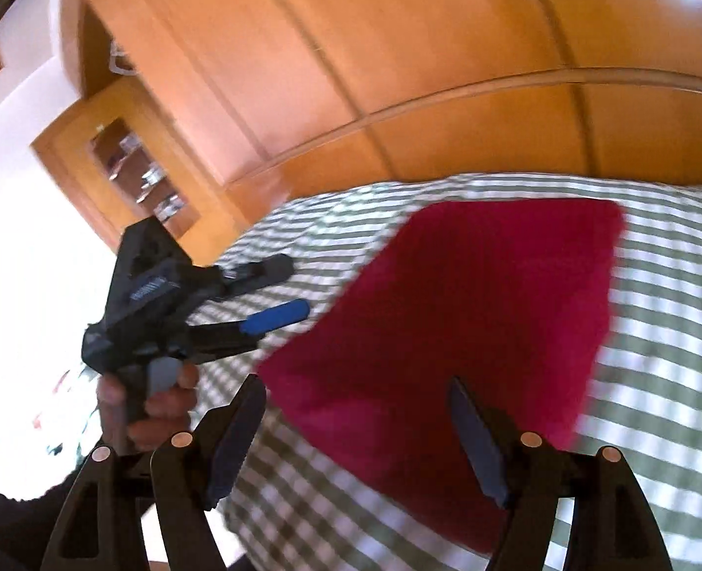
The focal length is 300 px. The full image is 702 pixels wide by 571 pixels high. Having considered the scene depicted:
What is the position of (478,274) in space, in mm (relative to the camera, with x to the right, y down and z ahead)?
(123, -11, 276)

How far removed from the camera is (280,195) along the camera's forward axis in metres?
0.906

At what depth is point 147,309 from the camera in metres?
0.169

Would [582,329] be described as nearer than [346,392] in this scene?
Yes

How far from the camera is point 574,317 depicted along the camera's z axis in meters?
0.191

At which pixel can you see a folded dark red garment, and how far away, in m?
(480,318), 0.243 m

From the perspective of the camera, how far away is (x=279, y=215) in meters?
0.768

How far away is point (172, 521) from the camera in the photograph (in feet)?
0.136

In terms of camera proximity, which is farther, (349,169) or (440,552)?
(349,169)

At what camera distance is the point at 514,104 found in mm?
348

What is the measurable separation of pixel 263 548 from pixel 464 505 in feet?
0.578

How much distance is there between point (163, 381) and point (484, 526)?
23.4 centimetres

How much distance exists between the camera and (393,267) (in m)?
0.353

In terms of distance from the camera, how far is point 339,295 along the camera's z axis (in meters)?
0.374

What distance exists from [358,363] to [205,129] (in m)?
0.946

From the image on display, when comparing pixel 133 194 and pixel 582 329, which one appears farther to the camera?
pixel 133 194

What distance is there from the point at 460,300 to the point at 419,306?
42 millimetres

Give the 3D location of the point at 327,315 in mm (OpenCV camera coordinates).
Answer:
(-27, 35, 354)

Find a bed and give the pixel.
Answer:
[677, 368]
